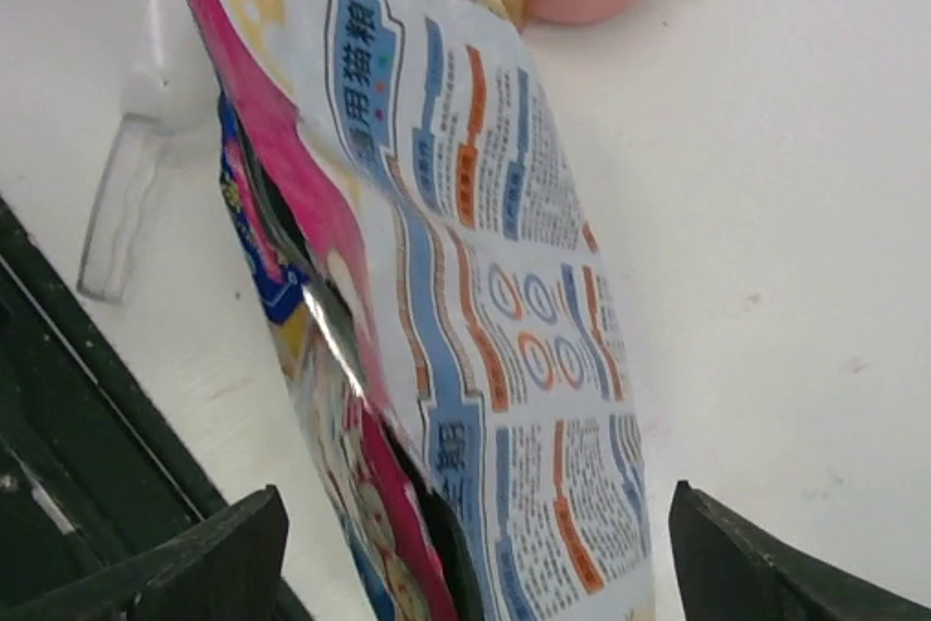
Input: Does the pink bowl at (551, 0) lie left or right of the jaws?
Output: right
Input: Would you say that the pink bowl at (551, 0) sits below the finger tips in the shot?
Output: no
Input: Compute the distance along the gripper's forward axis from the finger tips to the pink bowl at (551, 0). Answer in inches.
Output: 16.1
